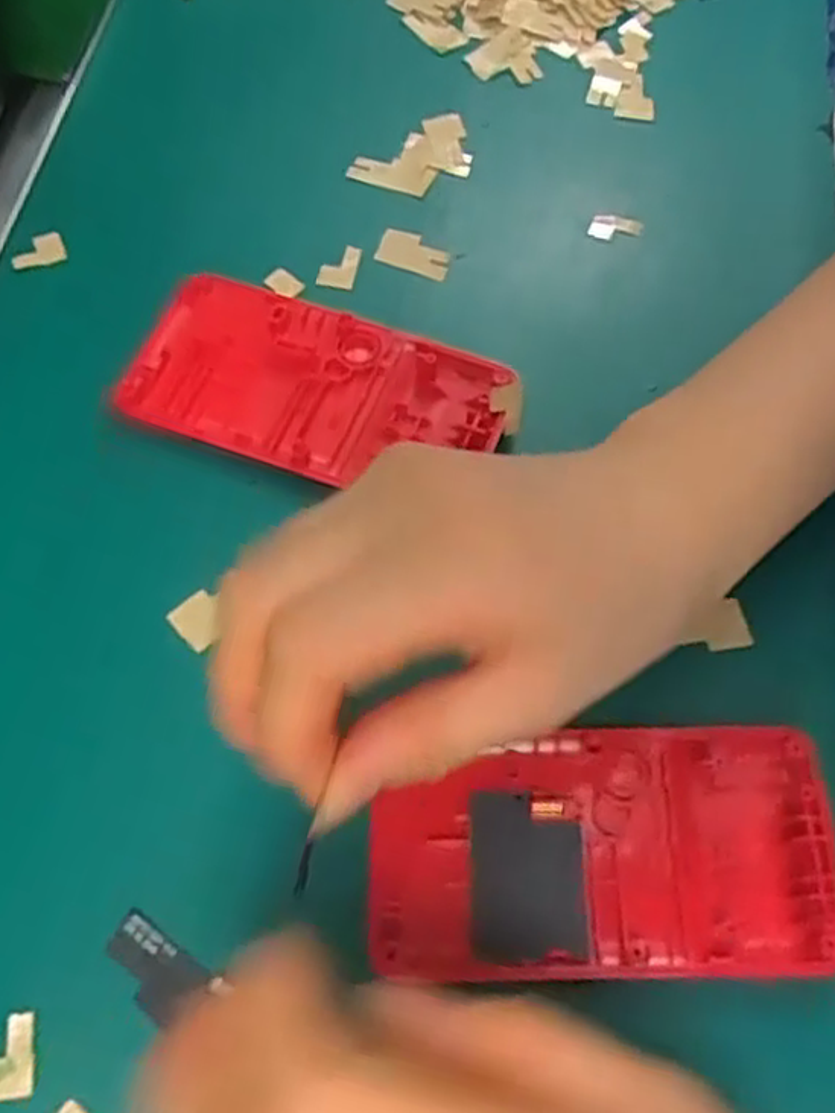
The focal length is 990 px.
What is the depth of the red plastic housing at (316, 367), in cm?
32.9
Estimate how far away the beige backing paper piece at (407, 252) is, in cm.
36.3
